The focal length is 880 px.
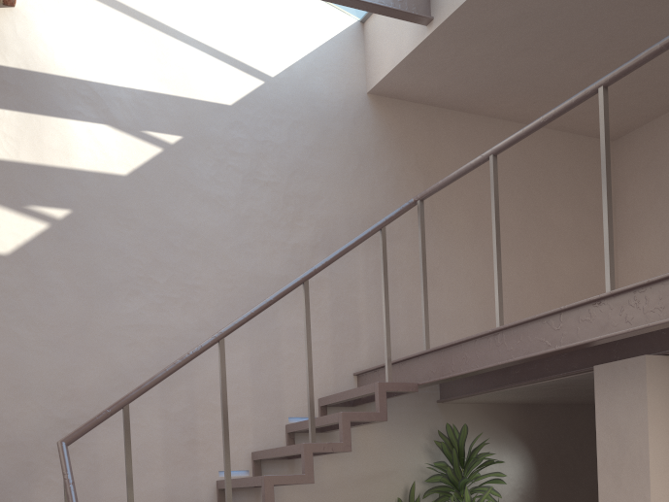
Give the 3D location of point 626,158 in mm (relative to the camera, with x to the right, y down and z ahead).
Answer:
(2444, -750, 7762)

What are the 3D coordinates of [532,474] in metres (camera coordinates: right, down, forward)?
(1.58, 1.72, 6.80)

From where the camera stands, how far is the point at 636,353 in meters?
4.80

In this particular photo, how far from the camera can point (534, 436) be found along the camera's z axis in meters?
6.89

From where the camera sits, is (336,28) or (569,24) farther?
(336,28)

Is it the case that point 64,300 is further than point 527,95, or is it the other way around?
point 527,95

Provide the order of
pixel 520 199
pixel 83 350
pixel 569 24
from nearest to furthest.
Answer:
pixel 83 350, pixel 569 24, pixel 520 199

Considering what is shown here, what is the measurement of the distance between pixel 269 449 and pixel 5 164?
7.51ft

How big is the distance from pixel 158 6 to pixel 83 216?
4.91ft

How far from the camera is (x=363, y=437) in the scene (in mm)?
6262

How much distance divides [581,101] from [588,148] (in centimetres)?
349

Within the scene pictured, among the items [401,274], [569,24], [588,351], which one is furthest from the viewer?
[401,274]

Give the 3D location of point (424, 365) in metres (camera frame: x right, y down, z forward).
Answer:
(0.56, 0.69, 5.51)

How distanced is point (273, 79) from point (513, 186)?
205 cm

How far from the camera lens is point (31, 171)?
5.80 m

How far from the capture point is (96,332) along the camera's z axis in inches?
224

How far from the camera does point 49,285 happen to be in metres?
5.65

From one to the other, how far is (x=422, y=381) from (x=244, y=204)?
1777 millimetres

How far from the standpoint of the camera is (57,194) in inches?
229

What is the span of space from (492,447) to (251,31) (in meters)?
3.38

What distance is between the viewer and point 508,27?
6.14 meters

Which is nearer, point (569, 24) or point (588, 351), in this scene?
point (588, 351)

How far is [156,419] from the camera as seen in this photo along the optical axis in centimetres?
569
